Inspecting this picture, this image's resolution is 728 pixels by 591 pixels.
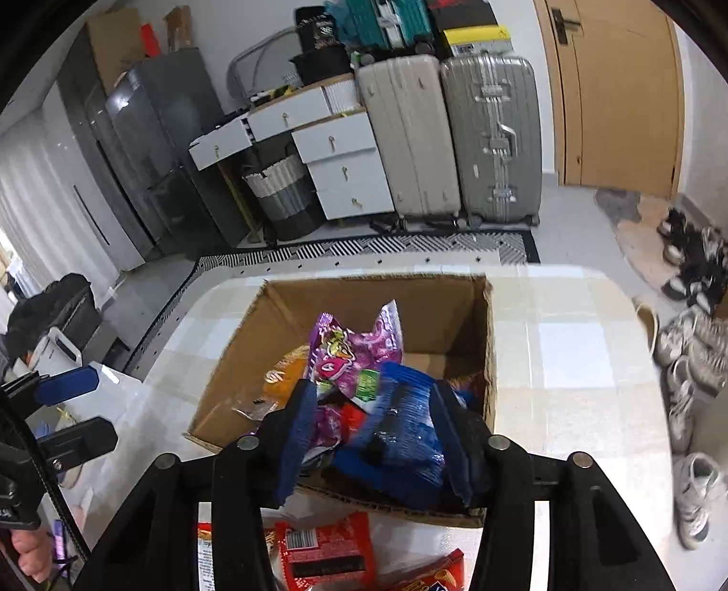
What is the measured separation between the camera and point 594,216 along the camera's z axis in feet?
3.97

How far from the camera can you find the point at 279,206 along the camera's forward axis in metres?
1.62

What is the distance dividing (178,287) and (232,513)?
2274mm

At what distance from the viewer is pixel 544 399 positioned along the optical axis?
8.78 inches

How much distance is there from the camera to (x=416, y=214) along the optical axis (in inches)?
56.28

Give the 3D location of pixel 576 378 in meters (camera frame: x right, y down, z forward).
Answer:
(0.210, 0.078, 0.225)

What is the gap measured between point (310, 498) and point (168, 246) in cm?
267.2

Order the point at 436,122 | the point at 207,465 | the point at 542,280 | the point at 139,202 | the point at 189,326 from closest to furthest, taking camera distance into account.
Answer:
1. the point at 207,465
2. the point at 542,280
3. the point at 189,326
4. the point at 436,122
5. the point at 139,202

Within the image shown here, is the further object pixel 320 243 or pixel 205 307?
pixel 320 243

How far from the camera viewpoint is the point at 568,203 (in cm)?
134.3

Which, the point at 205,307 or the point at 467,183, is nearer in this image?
the point at 205,307

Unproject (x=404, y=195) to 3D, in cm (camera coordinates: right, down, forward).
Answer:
(19.6, -49.3, 137.0)

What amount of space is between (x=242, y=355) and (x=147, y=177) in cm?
229.0

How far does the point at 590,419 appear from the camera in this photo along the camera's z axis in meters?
0.19

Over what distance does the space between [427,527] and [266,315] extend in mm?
241

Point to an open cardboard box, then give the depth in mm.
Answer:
(454,299), 223 mm

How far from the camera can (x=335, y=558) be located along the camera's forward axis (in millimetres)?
151

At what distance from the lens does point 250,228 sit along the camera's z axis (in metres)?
1.85

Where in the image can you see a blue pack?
(392, 429)
